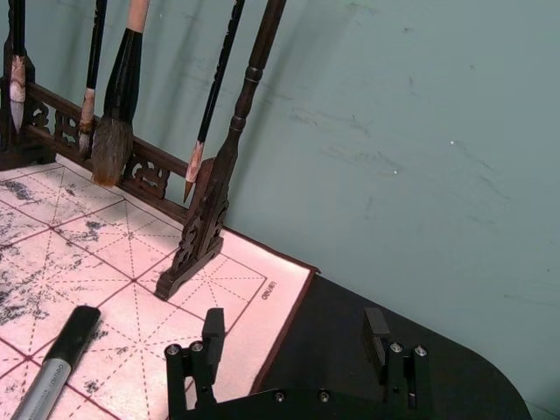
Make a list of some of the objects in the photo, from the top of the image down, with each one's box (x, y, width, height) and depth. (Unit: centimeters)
- calligraphy brush: [91, 0, 59, 186]; 29.5 cm
- dark wooden brush rack: [0, 0, 286, 300]; 43.4 cm
- calligraphy brush: [79, 0, 28, 157]; 31.5 cm
- calligraphy brush: [10, 0, 15, 133]; 32.5 cm
- white calligraphy practice mat: [0, 157, 312, 263]; 32.4 cm
- gray black marker: [11, 305, 90, 115]; 21.8 cm

